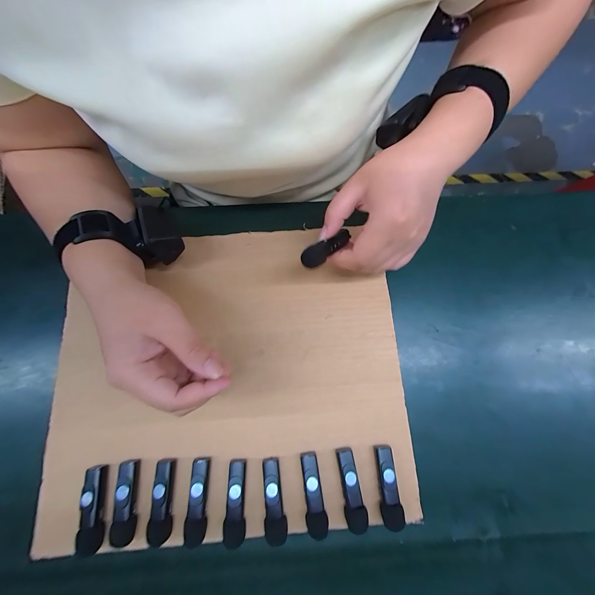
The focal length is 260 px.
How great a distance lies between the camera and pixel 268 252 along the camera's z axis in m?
0.293

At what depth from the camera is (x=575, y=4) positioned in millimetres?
209

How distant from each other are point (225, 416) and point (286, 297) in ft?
0.445

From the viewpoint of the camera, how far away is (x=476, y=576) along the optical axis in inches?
8.93

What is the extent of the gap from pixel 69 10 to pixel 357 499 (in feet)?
1.277

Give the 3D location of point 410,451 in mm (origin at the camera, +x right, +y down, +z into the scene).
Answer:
(110, 150, 249)

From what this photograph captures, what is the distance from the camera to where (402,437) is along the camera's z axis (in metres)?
0.252

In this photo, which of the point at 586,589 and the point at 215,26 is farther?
the point at 586,589

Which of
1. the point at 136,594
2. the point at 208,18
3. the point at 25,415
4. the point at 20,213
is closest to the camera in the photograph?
the point at 208,18

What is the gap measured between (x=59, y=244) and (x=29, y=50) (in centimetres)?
13.4

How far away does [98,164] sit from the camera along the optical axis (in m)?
0.272

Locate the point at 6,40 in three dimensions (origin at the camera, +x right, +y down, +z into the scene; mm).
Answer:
(-160, -141, 141)

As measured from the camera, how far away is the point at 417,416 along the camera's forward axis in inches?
10.14

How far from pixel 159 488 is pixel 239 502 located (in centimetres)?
7.2

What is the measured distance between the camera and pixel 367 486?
235mm

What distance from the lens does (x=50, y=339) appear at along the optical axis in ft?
0.923

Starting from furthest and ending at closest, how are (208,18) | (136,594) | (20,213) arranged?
(20,213)
(136,594)
(208,18)

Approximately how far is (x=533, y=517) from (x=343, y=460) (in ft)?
0.611

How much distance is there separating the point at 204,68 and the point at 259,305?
0.194 metres

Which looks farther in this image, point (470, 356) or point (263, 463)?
point (470, 356)

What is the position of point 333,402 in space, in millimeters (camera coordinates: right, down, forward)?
(37, 107, 259)

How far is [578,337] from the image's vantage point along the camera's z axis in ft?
0.920

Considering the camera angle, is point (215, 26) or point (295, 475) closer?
point (215, 26)
